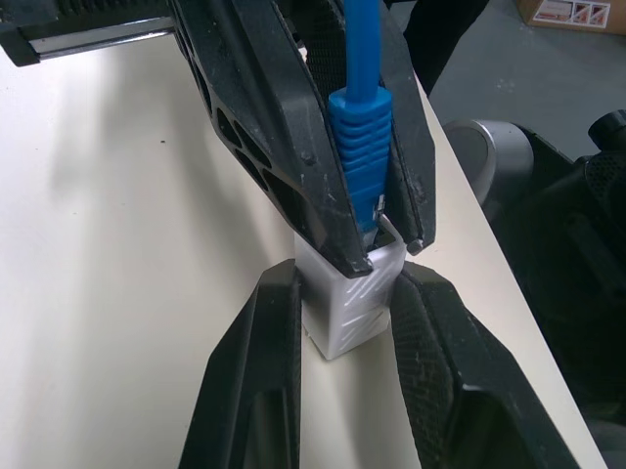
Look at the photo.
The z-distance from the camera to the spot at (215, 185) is 0.14 meters.
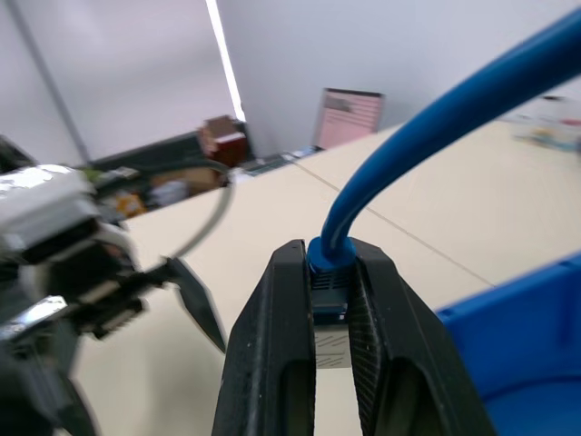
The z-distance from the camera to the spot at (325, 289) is 0.08 meters.
